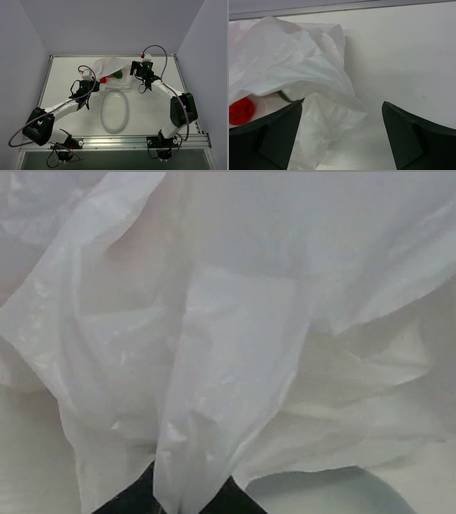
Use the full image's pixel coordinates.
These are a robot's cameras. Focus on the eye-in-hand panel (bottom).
Quick one: the point at column 370, row 467 or the point at column 180, row 453, which is farther out from the camera? Answer in a sentence. Of the point at column 180, row 453 and the point at column 370, row 467, the more remote from the camera is the point at column 370, row 467.
From where the camera stands, is the point at column 345, row 499 or the point at column 20, row 488 closer? Answer in a sentence. Measured from the camera, the closer of the point at column 345, row 499 and the point at column 20, row 488 is the point at column 20, row 488.
Find the distance between the point at column 105, row 341 and the camera. Answer in a sentence. Looking through the camera, the point at column 105, row 341 is about 6 inches away.
